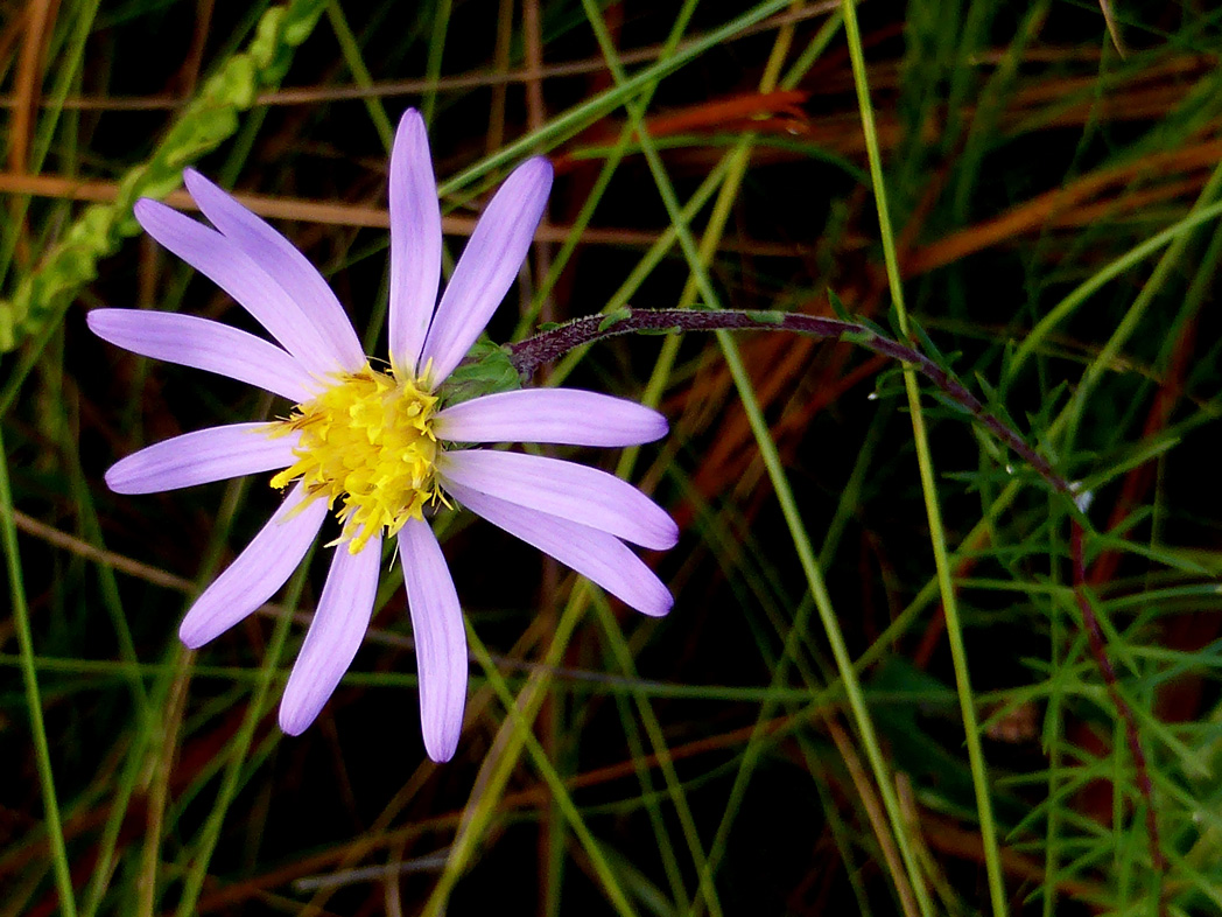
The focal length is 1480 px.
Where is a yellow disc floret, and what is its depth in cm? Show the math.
Position in the image: (366, 452)
Edge pixels: (357, 373), (372, 537)
Span in pixels = √((372 - 357)² + (537 - 373)²) = 165 px
Actual span ≈ 1.0 cm
Depth = focal length × actual span / span in pixels = 1480 × 1.0 / 165 = 9.0 cm
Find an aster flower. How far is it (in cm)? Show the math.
Position in the image: (381, 428)
Edge pixels: (185, 174), (651, 614)
Span in pixels = √((651 - 185)² + (614 - 174)²) = 641 px
Actual span ≈ 4.0 cm
Depth = focal length × actual span / span in pixels = 1480 × 4.0 / 641 = 9.2 cm
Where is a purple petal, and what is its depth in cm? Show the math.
Position in the image: (412, 240)
Edge pixels: (409, 373), (414, 109)
Span in pixels = √((414 - 409)² + (373 - 109)²) = 264 px
Actual span ≈ 1.6 cm
Depth = focal length × actual span / span in pixels = 1480 × 1.6 / 264 = 9.0 cm
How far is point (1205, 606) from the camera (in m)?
0.122
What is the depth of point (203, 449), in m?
0.098
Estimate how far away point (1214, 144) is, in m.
0.119
